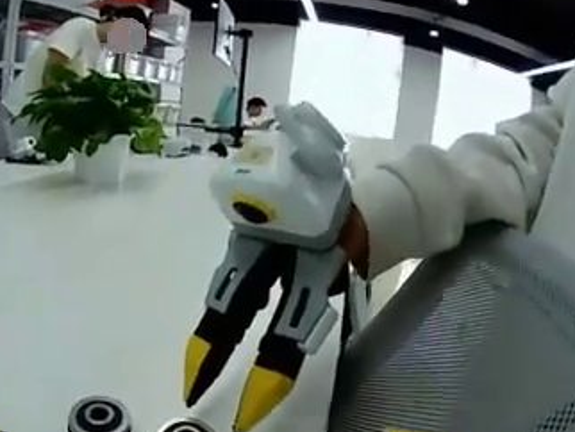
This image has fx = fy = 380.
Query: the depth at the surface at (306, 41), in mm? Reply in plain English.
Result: Roughly 5365 millimeters from the viewpoint.
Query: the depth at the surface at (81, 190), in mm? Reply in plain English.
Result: Roughly 768 millimeters from the viewpoint.
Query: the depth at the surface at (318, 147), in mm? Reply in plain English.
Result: Roughly 207 millimeters from the viewpoint.
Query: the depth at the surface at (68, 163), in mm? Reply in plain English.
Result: Roughly 1060 millimeters from the viewpoint.
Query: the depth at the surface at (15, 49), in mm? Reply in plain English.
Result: Roughly 1932 millimeters from the viewpoint.
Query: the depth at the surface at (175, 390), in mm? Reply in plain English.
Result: Roughly 261 millimeters from the viewpoint.
